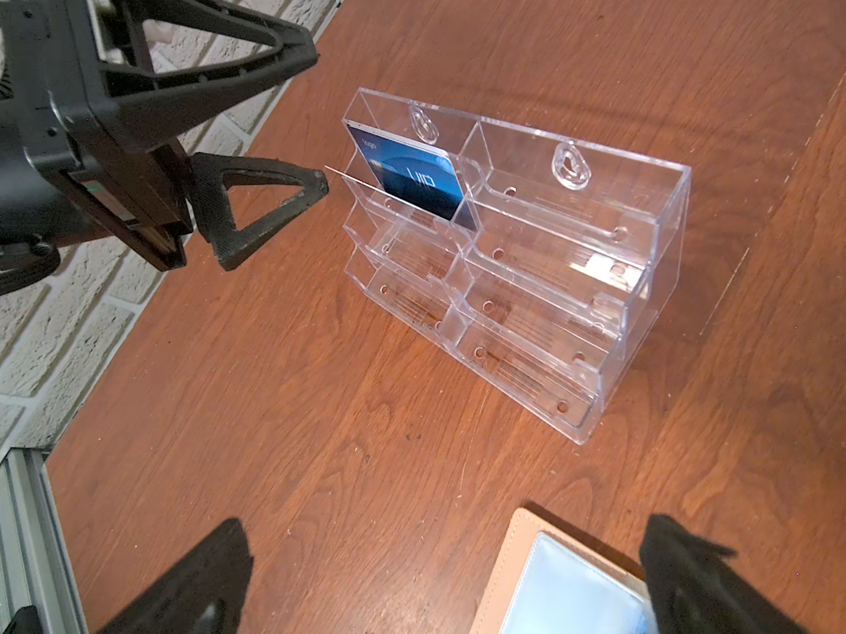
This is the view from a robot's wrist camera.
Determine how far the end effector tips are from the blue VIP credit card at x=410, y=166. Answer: 18.7 centimetres.
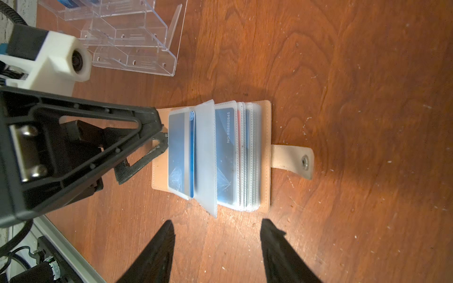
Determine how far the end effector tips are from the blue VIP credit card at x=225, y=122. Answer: 8.4 centimetres.
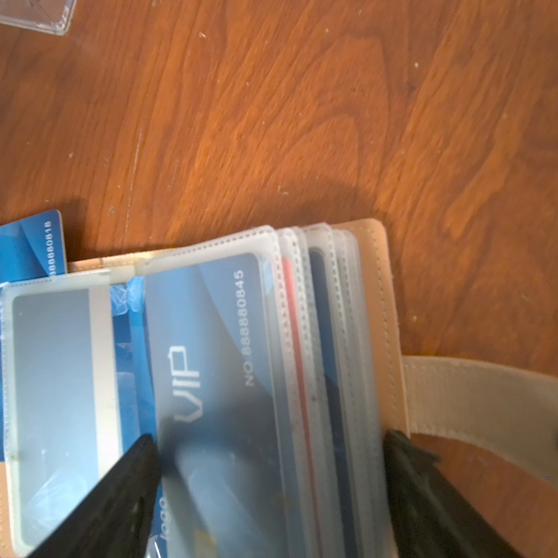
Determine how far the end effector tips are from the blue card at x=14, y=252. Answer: 12.0 centimetres.
